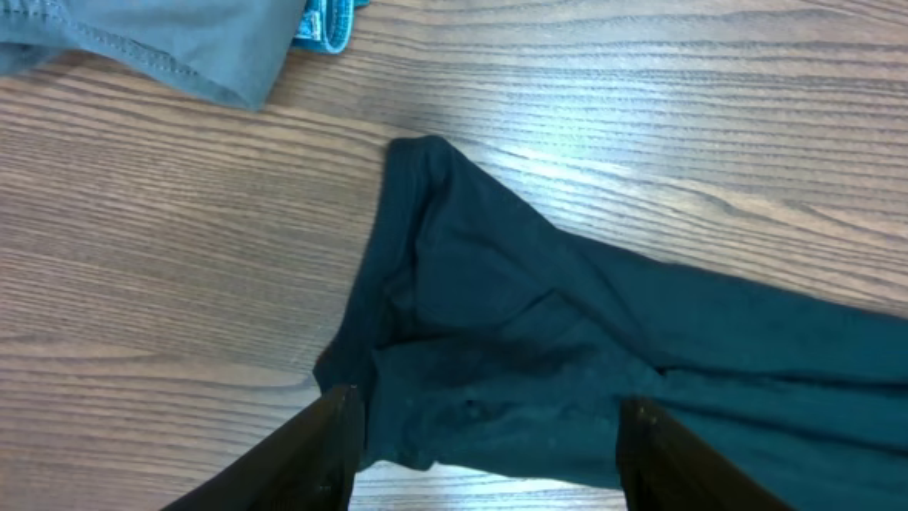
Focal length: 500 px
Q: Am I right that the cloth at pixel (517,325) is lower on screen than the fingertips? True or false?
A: False.
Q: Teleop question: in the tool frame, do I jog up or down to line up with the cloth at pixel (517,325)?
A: You'd move down.
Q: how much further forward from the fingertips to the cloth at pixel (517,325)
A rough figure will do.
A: Close to 18 cm.
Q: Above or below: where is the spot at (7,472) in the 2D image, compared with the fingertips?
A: In the 2D image, the spot at (7,472) is below the fingertips.
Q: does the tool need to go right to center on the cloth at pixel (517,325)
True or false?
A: true
